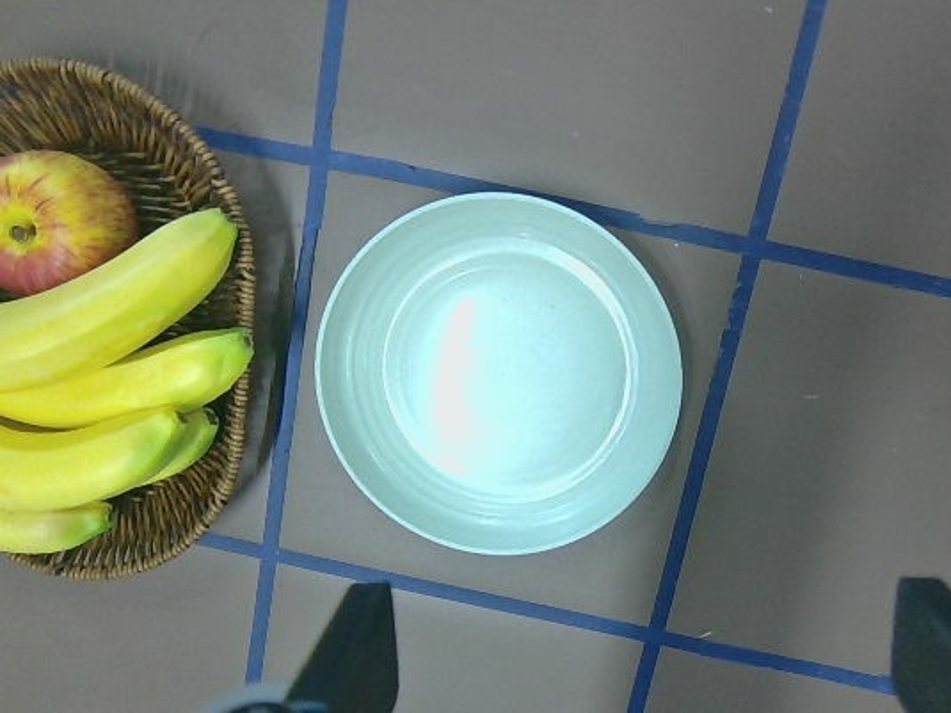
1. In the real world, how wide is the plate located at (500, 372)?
Looks like 196 millimetres.
